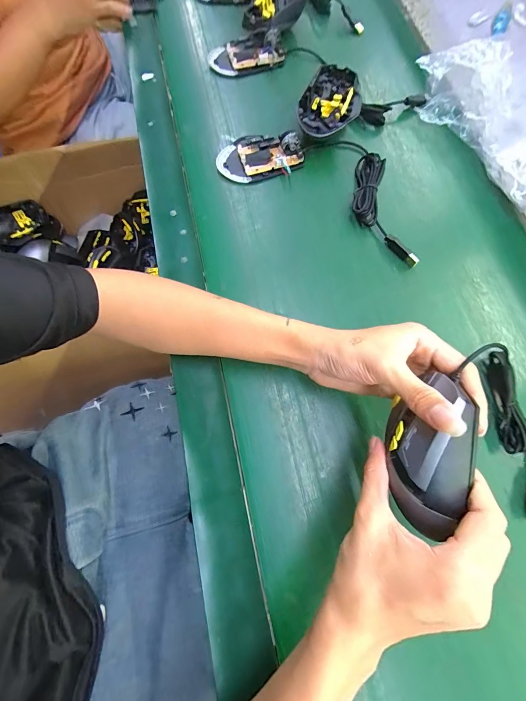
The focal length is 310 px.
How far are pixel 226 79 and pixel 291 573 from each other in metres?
0.627

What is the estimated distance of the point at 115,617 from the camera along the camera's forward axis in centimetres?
31.5

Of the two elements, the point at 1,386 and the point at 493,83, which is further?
the point at 1,386

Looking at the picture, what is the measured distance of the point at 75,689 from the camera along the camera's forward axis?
270 mm

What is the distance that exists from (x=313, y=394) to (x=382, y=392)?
6.9cm

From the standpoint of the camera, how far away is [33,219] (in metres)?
0.658

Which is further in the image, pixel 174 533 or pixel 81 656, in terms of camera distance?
pixel 174 533

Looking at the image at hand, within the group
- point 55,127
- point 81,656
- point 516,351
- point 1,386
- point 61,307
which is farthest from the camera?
point 55,127

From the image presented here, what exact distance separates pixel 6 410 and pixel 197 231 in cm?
45.3

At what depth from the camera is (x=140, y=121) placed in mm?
431

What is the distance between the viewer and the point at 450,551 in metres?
0.183

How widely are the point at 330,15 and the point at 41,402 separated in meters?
0.785

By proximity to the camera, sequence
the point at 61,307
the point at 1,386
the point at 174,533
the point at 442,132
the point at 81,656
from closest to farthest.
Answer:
the point at 61,307 < the point at 81,656 < the point at 174,533 < the point at 442,132 < the point at 1,386

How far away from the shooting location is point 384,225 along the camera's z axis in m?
0.370

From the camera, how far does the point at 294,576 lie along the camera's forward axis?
278 millimetres

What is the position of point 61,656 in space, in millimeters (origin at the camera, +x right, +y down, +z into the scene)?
(-168, 256, 260)

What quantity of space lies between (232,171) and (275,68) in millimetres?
204

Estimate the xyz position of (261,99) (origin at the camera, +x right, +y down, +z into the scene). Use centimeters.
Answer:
(-0.3, -35.6, 44.2)

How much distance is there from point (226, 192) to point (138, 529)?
1.365ft

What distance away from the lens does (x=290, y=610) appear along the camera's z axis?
27.1 centimetres

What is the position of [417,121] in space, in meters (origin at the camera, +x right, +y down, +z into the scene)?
(0.217, -0.322, 0.437)

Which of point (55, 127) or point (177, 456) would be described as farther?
point (55, 127)

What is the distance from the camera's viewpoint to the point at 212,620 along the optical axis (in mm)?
257
